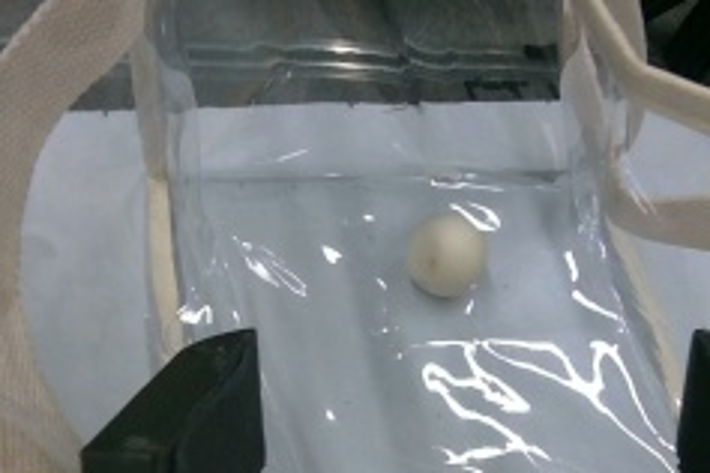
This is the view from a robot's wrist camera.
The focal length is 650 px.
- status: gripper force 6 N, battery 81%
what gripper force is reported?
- 6 N
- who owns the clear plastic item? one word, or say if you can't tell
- Unknown
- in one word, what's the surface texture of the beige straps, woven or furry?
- Woven
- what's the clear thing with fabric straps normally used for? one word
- Carrying
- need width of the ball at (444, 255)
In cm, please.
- Around 4.2 cm across.
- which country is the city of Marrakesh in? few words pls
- Morocco
